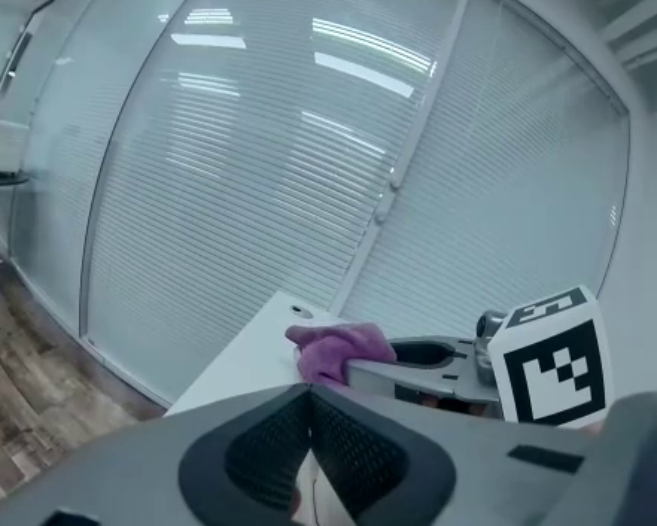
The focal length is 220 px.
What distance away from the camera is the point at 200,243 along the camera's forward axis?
2.240 ft

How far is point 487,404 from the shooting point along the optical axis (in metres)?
0.109

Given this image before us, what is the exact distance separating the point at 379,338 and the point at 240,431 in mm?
163

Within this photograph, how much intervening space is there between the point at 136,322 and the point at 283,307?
0.718 m

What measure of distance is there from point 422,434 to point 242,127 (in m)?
0.809

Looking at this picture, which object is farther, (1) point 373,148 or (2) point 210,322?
(2) point 210,322

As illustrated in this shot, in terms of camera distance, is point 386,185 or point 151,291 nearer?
point 386,185

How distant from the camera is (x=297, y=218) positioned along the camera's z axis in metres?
0.664

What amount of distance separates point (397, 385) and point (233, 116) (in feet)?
2.685

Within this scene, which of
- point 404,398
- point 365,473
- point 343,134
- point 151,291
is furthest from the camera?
point 151,291

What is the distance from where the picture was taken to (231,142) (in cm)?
63.7

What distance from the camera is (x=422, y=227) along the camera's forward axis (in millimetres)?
667

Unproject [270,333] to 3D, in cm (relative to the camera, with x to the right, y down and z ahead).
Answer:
(-11.2, 13.6, 41.6)

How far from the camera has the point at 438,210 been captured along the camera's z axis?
660 mm

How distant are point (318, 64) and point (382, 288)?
29.43 inches

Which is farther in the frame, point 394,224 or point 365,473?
point 394,224

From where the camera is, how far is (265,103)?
24.34 inches

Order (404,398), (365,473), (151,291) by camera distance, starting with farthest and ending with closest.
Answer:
1. (151,291)
2. (404,398)
3. (365,473)

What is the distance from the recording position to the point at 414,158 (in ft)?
2.099

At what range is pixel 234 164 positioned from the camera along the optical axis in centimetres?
64.6

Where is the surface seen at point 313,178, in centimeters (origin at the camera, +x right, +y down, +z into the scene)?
(-4.2, -25.3, 64.8)

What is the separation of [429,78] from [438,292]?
2.297 feet

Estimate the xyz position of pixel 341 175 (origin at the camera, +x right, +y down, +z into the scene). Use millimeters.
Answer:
(41, -259, 645)
